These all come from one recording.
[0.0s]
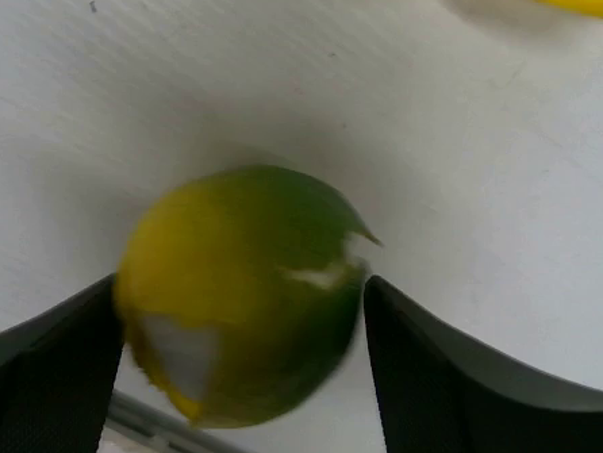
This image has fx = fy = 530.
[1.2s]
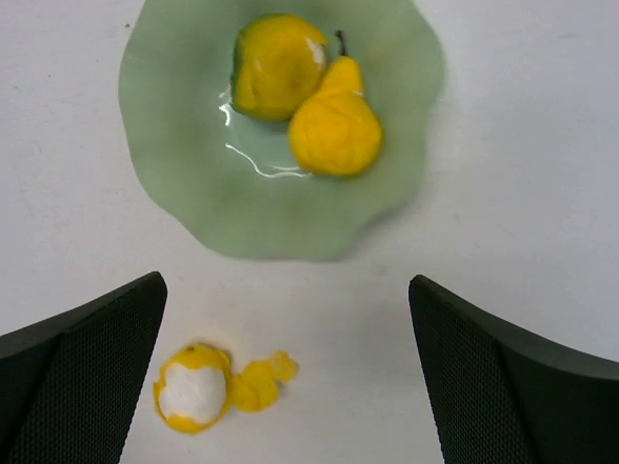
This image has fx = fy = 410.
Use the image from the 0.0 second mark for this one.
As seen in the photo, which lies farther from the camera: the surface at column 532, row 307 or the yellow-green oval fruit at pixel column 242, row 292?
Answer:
the surface at column 532, row 307
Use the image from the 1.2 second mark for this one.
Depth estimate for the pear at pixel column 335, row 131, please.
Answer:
approx. 284 millimeters
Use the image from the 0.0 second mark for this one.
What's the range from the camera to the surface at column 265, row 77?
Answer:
approx. 139 millimeters
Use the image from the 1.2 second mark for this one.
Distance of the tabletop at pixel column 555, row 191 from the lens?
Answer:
approx. 320 millimeters
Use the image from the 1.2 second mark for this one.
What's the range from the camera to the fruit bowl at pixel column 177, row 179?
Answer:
approx. 319 millimeters
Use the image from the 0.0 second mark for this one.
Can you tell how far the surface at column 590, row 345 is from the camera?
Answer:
approx. 188 millimeters
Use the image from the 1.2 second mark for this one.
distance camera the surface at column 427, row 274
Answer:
approx. 342 millimeters
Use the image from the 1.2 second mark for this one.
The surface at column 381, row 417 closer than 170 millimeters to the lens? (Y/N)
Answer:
N
